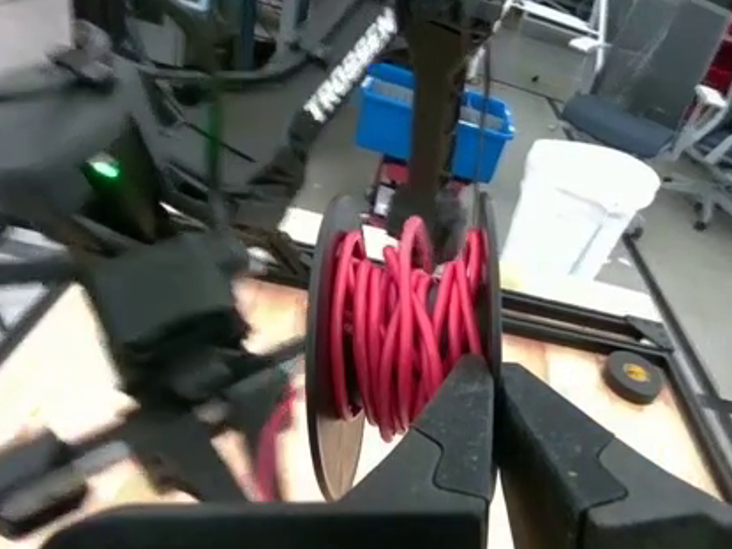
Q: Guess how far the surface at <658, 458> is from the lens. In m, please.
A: The range from the camera to the surface at <658, 458> is 0.604 metres.
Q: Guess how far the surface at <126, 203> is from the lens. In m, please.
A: The range from the camera to the surface at <126, 203> is 0.262 metres.
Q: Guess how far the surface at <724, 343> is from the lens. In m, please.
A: The range from the camera to the surface at <724, 343> is 2.260 metres.
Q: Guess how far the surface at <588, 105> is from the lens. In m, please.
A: The range from the camera to the surface at <588, 105> is 2.702 metres.
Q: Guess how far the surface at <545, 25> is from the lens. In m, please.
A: The range from the camera to the surface at <545, 25> is 4.743 metres.
